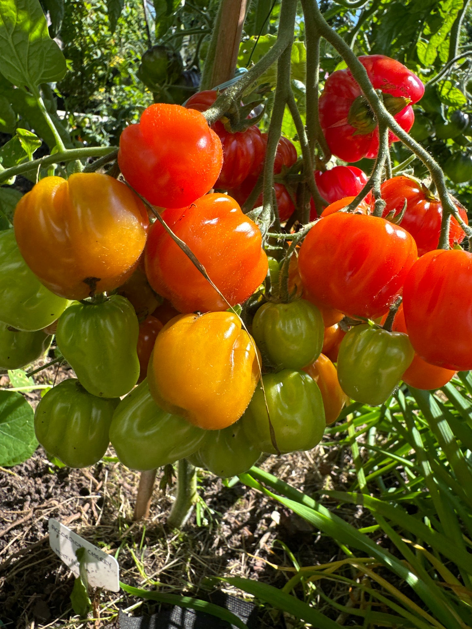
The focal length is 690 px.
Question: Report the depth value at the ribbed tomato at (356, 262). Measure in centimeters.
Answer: Maybe 32.4 centimeters.

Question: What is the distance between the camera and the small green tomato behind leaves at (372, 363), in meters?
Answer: The depth is 0.337 meters.

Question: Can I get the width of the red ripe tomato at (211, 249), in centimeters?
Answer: Just about 5.3 centimeters.

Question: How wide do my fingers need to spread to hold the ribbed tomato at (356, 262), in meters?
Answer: Looks like 0.054 meters.

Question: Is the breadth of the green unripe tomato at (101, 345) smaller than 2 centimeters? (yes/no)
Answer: no

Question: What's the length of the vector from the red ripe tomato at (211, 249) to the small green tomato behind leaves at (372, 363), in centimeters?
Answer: It's about 9.9 centimeters.

